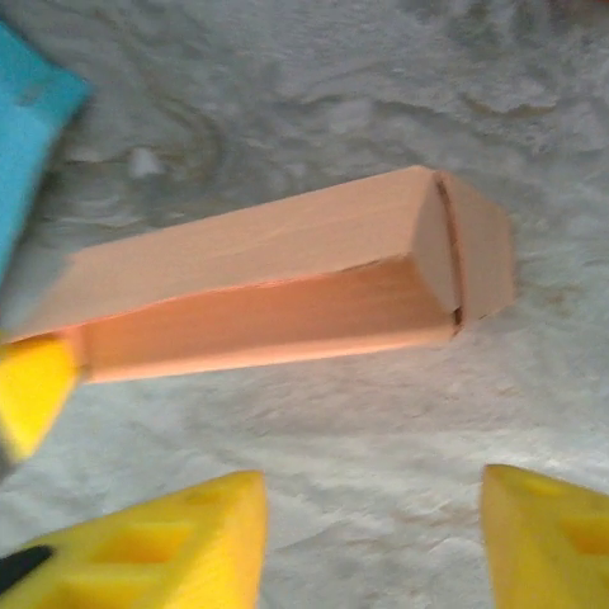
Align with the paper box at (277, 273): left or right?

Left, judging by the image.

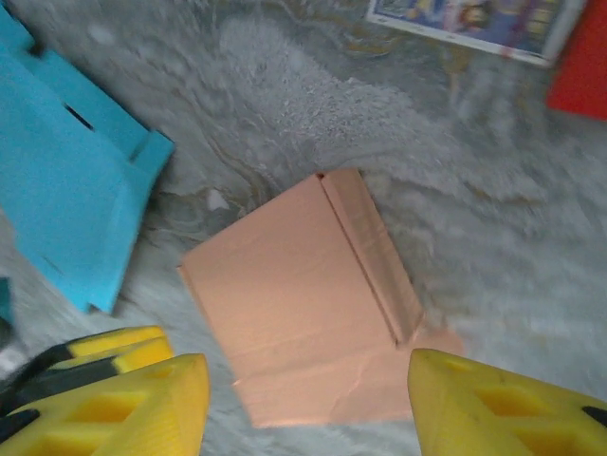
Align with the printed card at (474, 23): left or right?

Right, judging by the image.

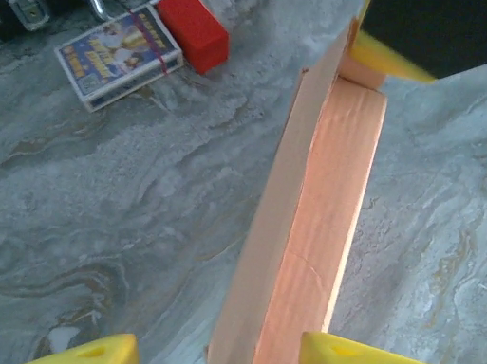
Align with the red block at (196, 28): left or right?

Left, judging by the image.

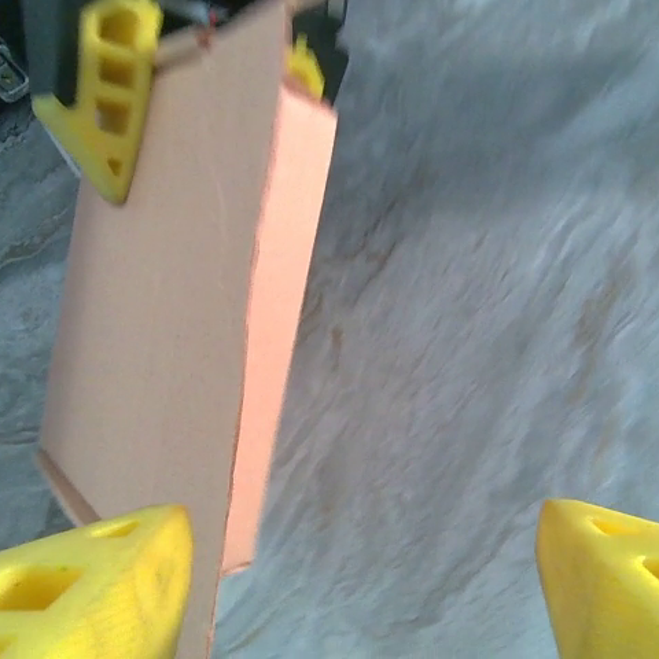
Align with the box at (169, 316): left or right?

Left, judging by the image.

